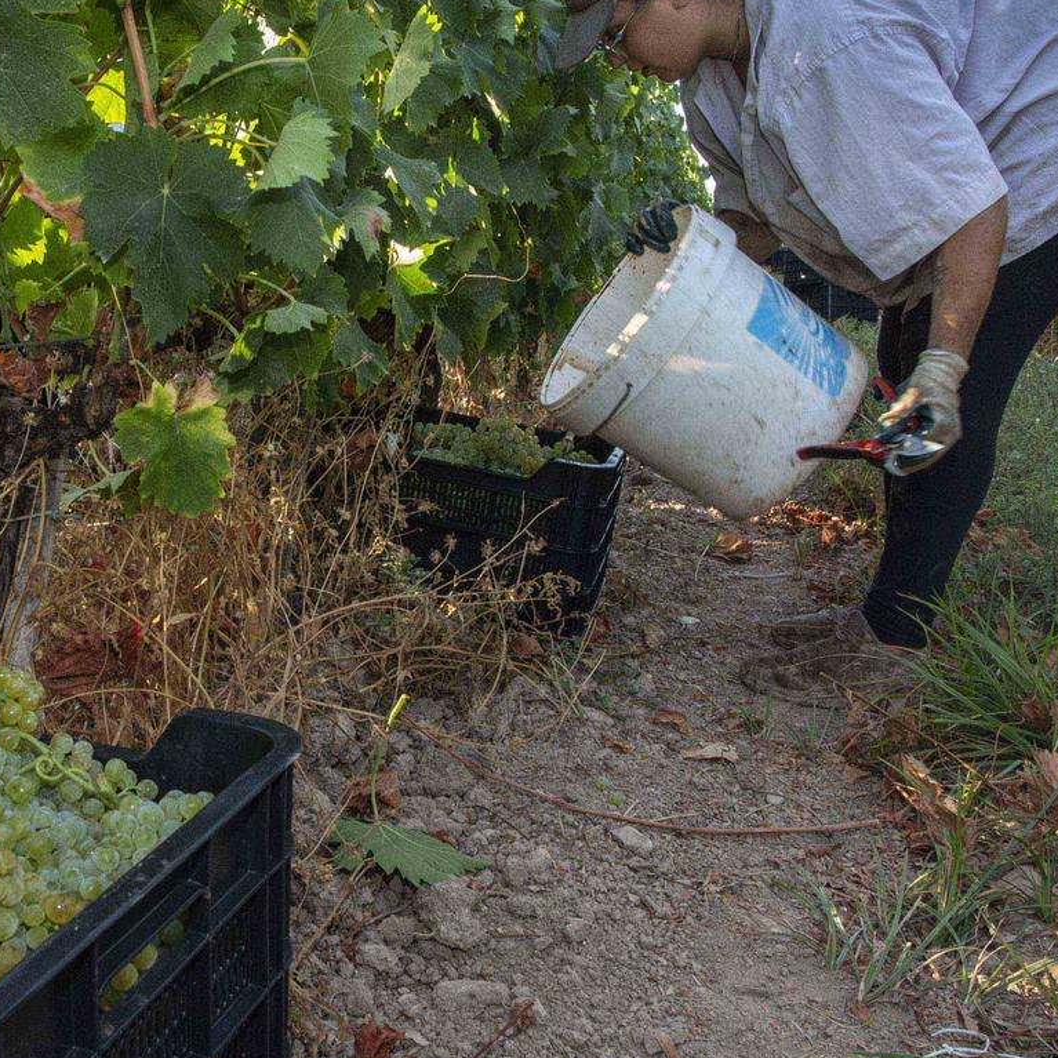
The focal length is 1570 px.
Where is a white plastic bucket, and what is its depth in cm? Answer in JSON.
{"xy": [706, 371], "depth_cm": 215.6}
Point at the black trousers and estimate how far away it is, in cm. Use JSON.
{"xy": [985, 402], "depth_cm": 232.3}
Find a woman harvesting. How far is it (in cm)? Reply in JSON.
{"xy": [886, 153], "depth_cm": 206.3}
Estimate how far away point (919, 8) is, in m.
2.152
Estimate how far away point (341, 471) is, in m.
2.302
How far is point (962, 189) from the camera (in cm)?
203.4
